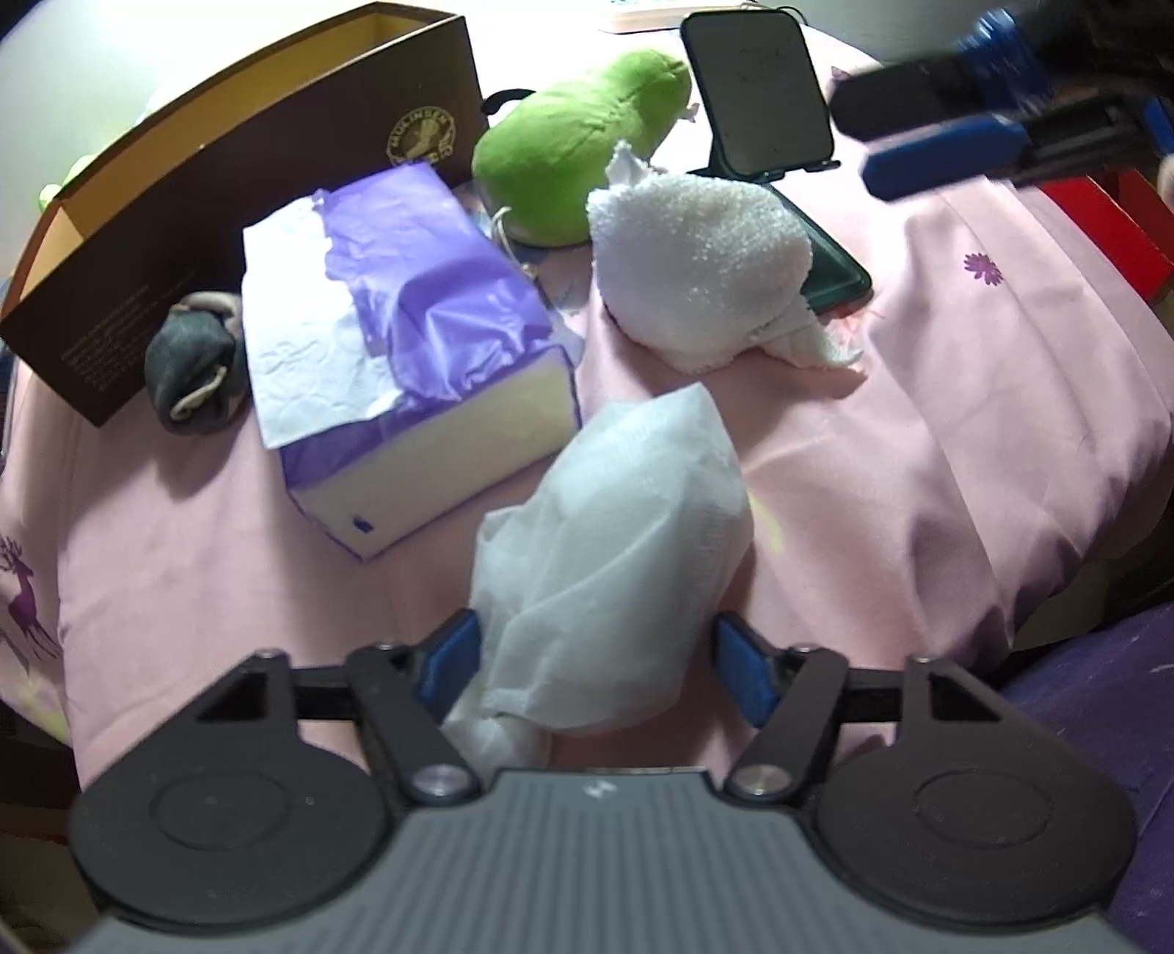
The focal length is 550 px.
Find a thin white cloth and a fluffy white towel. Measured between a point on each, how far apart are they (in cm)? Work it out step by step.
Thin white cloth: pixel (610, 566), depth ≈ 13.1 cm
Fluffy white towel: pixel (705, 272), depth ≈ 17.9 cm
Gap in the image plane ≈ 10.0 cm
Depth gap = 17.9 - 13.1 = 4.8 cm
Distance = √(gap in the image plane² + depth gap²) = √(10.0² + 4.8²) = 11.1 cm
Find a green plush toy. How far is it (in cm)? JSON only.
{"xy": [580, 140], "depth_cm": 21.2}
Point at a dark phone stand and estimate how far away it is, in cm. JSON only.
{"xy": [764, 96], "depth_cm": 19.5}
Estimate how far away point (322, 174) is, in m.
0.230
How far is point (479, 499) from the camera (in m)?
0.203
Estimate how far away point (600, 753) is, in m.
0.162
